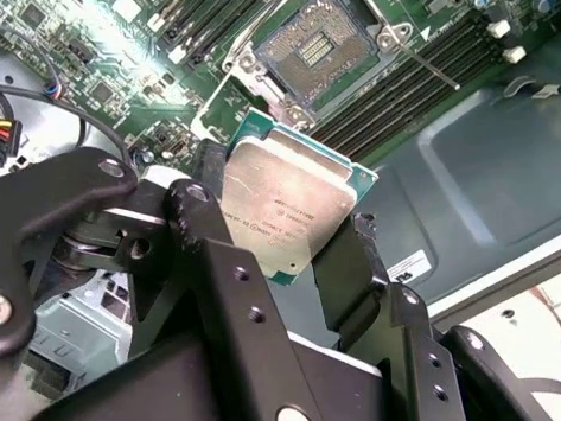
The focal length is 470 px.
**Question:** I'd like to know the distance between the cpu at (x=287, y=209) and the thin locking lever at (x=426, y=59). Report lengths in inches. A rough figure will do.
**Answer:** They're about 8 inches apart.

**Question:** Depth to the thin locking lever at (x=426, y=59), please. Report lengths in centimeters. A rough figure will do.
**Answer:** I'd estimate 30 centimeters.

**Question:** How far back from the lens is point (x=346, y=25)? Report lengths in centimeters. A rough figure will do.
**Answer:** Somewhere near 29 centimeters.

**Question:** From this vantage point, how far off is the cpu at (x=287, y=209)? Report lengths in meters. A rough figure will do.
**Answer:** It's roughly 0.15 meters from the lens.

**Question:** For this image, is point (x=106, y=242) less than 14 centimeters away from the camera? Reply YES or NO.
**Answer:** YES

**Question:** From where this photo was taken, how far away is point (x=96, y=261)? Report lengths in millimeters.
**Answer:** I'd estimate 100 millimeters.

